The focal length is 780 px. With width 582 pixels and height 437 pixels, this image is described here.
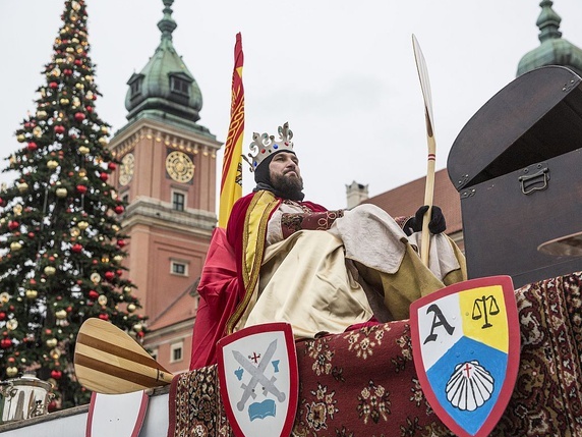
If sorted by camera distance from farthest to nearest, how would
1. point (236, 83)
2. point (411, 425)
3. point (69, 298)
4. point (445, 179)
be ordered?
point (445, 179) → point (69, 298) → point (236, 83) → point (411, 425)

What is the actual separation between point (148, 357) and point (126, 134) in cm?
3627

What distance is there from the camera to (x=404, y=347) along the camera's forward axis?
2.81 metres

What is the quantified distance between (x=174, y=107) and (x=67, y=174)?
27874 mm

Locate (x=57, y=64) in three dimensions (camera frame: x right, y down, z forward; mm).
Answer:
(-4231, -2784, 14325)

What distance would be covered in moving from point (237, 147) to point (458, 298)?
3.03 metres

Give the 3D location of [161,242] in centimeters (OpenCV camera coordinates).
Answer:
(-594, 112, 3611)

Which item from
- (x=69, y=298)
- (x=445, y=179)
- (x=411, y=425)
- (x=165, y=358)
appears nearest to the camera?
(x=411, y=425)

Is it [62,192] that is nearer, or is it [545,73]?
[545,73]

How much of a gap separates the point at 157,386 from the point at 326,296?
1.00m

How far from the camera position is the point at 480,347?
8.19 feet

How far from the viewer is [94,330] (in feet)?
13.0

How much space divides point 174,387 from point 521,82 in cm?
216

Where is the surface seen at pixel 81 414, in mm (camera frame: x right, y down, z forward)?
(-1173, 1097, 4432)

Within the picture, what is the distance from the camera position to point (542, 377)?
95.2 inches

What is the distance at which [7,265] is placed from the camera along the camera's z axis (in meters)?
12.3

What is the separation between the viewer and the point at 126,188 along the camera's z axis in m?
38.1

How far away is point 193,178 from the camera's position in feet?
126

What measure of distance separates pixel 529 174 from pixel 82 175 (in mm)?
10932

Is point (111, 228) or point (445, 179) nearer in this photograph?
point (111, 228)

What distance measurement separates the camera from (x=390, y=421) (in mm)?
2768

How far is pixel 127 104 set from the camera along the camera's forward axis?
43.0m

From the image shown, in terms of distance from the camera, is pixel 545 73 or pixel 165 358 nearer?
pixel 545 73
